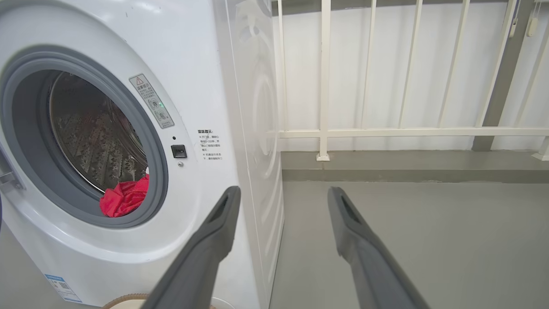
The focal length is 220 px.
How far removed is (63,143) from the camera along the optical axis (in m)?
0.522

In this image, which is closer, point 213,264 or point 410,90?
point 213,264

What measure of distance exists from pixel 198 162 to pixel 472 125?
150.7 centimetres

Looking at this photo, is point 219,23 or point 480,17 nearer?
point 219,23

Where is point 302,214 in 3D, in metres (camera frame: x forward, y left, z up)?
(0.961, -0.123, -0.267)

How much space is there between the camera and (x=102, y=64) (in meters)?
0.332

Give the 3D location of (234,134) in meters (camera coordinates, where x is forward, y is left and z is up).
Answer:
(0.333, 0.061, 0.029)

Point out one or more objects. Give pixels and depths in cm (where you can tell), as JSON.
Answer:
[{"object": "grey ring", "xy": [125, 197]}, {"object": "white railing", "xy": [394, 130], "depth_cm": 122.6}]

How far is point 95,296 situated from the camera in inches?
21.61

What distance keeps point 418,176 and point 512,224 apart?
41.9 cm

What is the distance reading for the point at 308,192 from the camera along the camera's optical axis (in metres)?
1.139

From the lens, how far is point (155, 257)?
1.464 ft

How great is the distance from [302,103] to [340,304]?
3.377 ft

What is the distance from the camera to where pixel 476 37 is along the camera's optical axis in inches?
42.33

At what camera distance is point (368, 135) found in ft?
4.164

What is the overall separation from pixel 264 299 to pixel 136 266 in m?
0.303

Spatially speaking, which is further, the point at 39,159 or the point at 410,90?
the point at 410,90

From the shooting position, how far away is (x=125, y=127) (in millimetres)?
798
